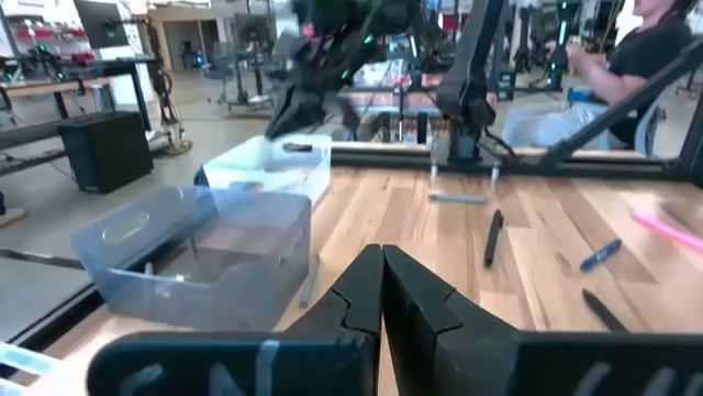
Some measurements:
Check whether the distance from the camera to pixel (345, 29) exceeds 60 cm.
No.
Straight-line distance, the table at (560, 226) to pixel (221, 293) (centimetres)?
Roughly 42.5 cm.
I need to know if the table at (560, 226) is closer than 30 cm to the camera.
No.
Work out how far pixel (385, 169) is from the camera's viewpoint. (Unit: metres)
Roughly 0.695 m.
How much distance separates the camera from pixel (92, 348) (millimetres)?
Roughly 298 mm.
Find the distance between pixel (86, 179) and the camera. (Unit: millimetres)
Roughly 2845 mm.
